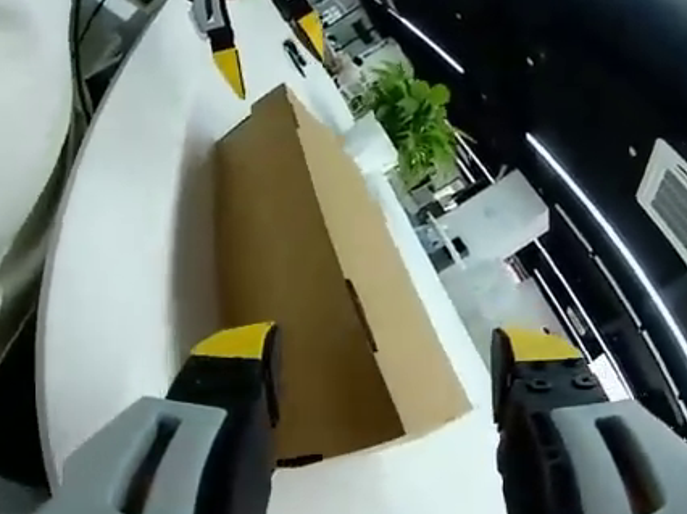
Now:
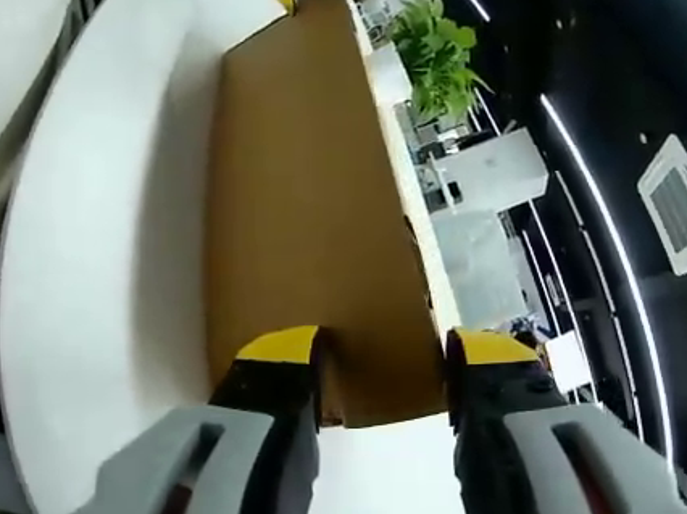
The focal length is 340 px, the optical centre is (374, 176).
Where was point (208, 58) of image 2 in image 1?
[206, 148]
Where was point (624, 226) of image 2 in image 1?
[633, 241]
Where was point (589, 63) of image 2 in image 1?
[566, 92]
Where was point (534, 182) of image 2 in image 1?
[536, 221]
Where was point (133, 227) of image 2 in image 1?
[161, 302]
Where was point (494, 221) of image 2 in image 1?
[504, 267]
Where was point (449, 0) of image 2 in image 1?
[420, 60]
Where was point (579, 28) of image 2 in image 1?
[549, 60]
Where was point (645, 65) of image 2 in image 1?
[620, 79]
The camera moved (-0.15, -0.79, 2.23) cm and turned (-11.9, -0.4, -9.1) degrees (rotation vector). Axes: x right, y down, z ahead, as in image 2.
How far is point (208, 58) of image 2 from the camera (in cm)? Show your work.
Match in image 1: (206, 148)
Lens distortion: too large to triangulate
Depth: about 24.9 cm
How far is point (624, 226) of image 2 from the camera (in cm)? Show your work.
Match in image 1: (633, 241)
Lens distortion: too large to triangulate
Depth: about 304.7 cm
